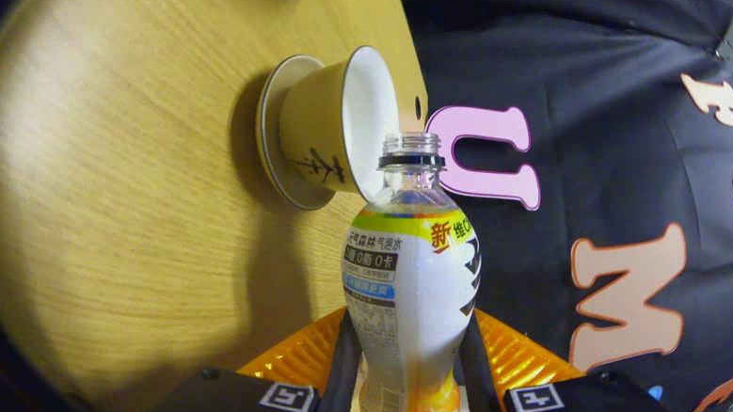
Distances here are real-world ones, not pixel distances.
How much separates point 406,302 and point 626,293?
2.213 feet

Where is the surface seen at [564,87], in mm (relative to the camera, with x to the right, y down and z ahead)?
(606, -416, 706)

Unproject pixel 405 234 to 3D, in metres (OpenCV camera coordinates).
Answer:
(0.014, 0.012, 0.108)

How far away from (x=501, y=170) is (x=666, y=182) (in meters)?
0.485

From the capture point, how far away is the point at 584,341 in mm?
468

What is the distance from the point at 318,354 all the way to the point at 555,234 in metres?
0.671

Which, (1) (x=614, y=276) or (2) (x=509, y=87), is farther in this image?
(2) (x=509, y=87)

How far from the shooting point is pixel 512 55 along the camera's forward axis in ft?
2.343

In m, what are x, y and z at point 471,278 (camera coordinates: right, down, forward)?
(0.041, 0.034, 0.110)

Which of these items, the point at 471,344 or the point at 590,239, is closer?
the point at 471,344

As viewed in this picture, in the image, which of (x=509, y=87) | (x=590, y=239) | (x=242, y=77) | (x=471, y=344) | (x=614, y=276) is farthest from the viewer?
(x=509, y=87)

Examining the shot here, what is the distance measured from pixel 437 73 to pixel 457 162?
0.320 m

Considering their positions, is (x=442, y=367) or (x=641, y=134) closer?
(x=442, y=367)

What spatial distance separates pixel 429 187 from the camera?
4.81 inches

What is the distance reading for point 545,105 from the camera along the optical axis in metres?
0.722

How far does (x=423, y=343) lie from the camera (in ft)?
0.343

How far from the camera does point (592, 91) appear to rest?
0.671 metres

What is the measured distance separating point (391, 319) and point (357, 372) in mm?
32

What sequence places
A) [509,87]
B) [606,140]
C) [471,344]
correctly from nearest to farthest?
[471,344], [606,140], [509,87]

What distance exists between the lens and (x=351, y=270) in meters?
0.117

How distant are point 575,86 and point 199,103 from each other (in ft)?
3.285

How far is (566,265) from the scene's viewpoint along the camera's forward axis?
0.552 metres

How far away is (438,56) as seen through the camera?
0.767 metres
